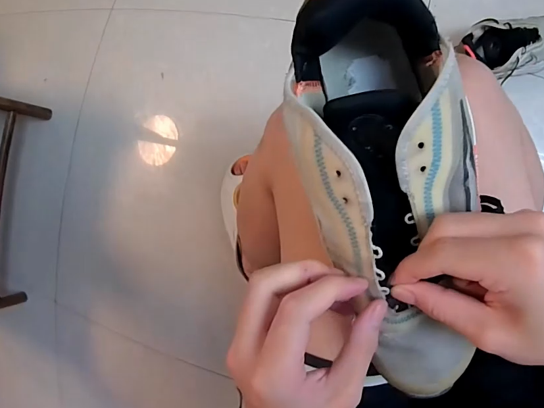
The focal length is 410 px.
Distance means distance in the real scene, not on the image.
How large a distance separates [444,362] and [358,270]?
106mm

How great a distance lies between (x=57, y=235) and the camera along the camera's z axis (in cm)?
99.5

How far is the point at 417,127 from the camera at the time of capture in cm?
19.6

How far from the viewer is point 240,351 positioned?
219 millimetres

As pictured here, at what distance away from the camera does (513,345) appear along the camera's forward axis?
0.18 metres

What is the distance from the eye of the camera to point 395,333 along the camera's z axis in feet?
0.82

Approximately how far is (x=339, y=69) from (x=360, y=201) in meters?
0.11

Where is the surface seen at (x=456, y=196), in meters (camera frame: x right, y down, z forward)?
(0.109, -0.004, 0.223)

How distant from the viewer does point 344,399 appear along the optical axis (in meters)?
0.22

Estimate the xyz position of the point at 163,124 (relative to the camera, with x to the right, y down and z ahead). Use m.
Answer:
(-0.250, -0.176, 0.882)

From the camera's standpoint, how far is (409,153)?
0.672ft

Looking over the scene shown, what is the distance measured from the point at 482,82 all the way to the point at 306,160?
176 mm

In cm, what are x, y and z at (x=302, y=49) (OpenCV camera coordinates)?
(1.4, -8.1, 20.2)

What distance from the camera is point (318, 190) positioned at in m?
0.22

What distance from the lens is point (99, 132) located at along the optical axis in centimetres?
94.1
